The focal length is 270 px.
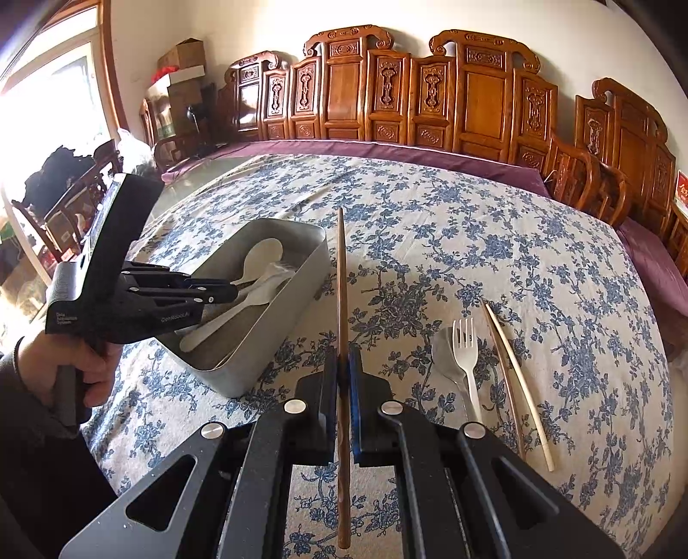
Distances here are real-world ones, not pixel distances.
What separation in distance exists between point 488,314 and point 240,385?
26.0cm

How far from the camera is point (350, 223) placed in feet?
1.332

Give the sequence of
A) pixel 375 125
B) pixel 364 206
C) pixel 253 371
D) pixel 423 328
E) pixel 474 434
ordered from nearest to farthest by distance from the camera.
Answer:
pixel 474 434 → pixel 253 371 → pixel 423 328 → pixel 364 206 → pixel 375 125

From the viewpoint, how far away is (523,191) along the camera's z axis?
1.574ft

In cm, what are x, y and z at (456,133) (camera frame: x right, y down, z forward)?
(51.4, -71.3, 96.8)

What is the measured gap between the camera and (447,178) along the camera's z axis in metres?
0.521

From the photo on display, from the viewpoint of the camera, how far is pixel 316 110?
1.214 meters

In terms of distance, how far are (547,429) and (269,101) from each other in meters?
1.847

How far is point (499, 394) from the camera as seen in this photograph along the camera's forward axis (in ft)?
0.648

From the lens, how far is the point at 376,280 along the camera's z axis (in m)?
0.313

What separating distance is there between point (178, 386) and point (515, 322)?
37.1 cm

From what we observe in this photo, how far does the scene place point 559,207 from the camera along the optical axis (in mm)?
433

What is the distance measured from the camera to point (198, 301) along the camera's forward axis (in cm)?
17.6

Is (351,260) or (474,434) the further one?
(351,260)

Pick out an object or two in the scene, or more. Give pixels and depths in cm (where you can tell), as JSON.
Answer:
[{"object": "dark chopstick", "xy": [342, 300]}, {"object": "counter", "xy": [473, 240], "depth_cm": 35.5}, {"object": "white fork", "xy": [467, 357], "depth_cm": 22.3}]

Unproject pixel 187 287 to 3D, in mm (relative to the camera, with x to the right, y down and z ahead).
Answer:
(-140, -2, 211)

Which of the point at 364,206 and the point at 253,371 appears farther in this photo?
the point at 364,206

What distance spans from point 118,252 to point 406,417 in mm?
170
